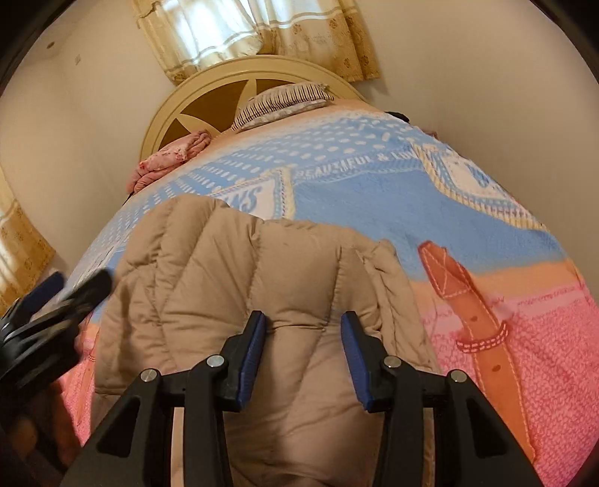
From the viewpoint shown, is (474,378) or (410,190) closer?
(474,378)

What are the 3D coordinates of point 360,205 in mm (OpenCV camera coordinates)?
(87, -79, 325)

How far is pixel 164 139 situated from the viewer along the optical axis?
4.522 feet

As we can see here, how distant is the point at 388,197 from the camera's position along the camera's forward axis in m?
0.321

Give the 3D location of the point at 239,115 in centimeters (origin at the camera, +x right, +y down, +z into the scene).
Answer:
(-37.6, -86.4, 115.5)

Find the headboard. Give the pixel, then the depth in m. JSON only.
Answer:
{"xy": [195, 93], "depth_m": 1.182}

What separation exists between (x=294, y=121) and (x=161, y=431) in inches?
43.90

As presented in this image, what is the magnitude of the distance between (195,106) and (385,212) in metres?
1.648

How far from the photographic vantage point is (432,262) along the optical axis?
0.706 feet

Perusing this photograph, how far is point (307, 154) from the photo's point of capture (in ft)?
1.784

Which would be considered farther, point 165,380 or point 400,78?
point 400,78

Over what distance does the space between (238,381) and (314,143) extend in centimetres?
64.9

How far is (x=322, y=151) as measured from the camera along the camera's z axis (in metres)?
0.529

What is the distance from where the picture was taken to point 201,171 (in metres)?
0.777

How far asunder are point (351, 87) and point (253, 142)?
35.68 inches

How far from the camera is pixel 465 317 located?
6.29 inches

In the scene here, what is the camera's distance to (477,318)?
0.511 feet

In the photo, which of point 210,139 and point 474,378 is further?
point 210,139
